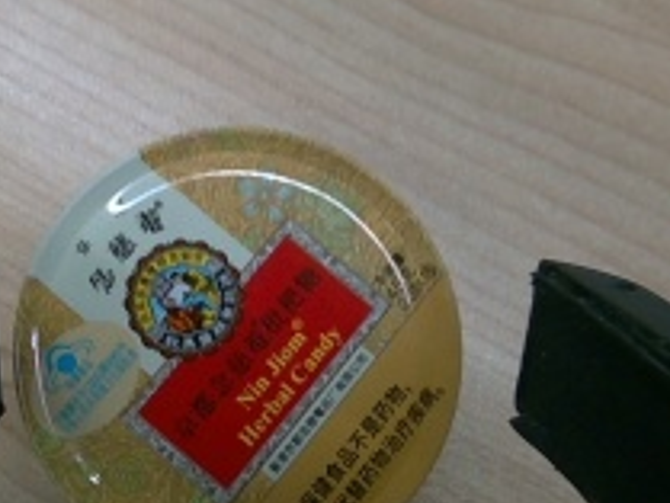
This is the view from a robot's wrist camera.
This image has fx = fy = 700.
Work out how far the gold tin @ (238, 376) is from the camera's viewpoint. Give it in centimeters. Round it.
10
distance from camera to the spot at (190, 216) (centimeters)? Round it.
10
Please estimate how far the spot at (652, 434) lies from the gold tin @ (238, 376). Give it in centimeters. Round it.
5
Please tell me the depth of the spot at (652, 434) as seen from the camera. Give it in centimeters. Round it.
8
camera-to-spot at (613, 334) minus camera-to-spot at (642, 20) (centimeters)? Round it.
-8
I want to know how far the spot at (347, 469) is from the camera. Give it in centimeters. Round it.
11
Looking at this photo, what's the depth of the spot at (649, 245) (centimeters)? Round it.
15
